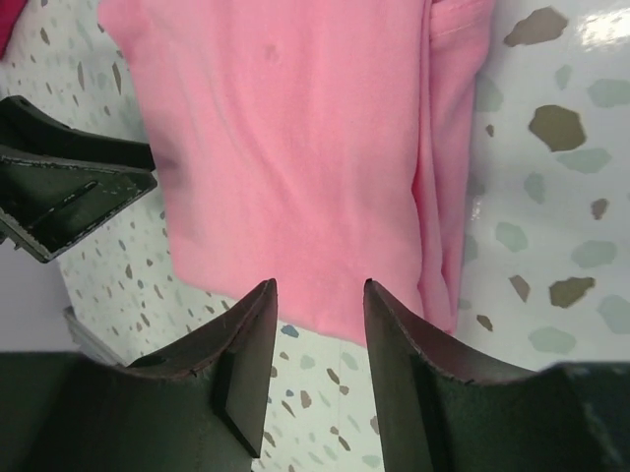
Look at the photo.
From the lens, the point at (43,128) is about 0.294 m away.
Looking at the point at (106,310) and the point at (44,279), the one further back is the point at (44,279).
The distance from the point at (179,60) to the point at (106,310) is 0.466 m.
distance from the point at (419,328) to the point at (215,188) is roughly 0.196 m
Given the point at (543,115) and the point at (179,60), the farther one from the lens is the point at (179,60).
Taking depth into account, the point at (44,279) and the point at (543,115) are 0.786 m apart.
